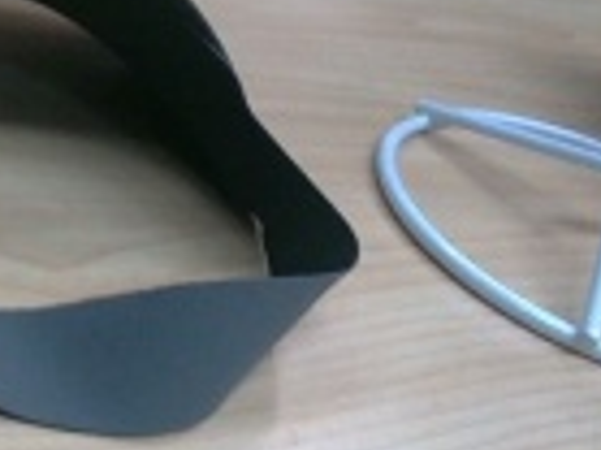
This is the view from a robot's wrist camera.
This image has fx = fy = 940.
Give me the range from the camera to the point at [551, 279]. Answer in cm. The camera is 28.8 cm from the point at [551, 279].
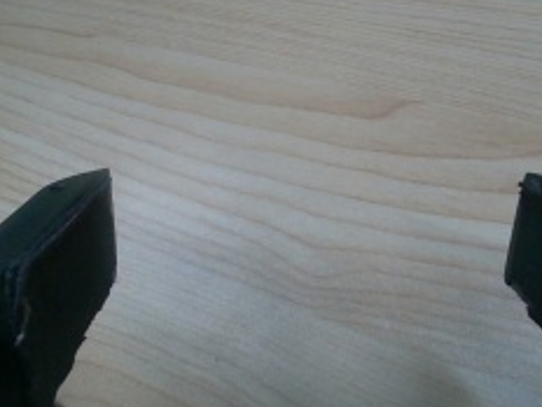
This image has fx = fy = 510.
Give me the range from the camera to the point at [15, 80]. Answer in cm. The camera is 19.6 cm from the point at [15, 80].
